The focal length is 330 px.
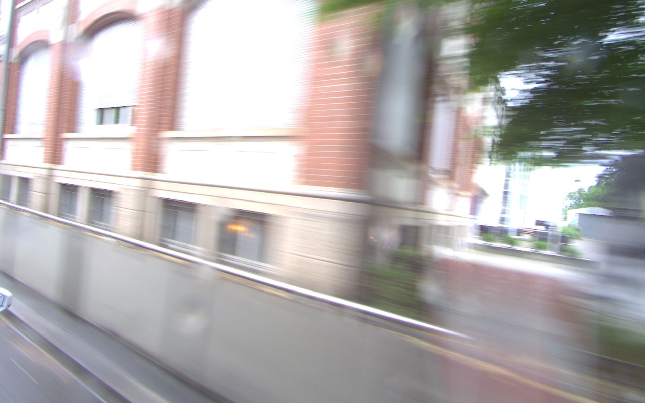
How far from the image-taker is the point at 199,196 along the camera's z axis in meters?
5.74

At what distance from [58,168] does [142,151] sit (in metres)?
3.84

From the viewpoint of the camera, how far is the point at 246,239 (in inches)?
209

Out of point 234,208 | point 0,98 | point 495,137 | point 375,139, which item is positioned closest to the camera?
point 495,137

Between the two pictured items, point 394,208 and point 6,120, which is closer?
point 394,208

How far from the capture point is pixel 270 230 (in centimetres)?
521

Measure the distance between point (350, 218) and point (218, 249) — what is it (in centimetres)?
272

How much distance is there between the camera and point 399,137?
6.62 m

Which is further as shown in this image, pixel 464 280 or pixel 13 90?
pixel 13 90

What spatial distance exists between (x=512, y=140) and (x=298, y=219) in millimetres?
2971

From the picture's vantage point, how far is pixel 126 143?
7375 millimetres

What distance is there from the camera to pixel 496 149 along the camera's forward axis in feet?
14.2

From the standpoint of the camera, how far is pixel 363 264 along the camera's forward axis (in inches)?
174

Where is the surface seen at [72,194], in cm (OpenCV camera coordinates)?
(-642, -39, 844)

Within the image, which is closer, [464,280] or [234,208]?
[464,280]

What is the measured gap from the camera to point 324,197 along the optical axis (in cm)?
429

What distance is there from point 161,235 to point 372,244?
169 inches

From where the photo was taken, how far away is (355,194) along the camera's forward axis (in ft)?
13.8

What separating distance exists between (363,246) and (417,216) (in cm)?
304

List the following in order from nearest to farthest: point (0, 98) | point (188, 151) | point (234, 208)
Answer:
point (234, 208) < point (188, 151) < point (0, 98)

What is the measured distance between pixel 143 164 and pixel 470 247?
40.1 ft

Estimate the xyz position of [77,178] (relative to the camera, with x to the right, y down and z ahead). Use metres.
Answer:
(-6.04, -0.76, 8.12)

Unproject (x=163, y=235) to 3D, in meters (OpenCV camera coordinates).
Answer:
(-3.14, 0.47, 6.49)
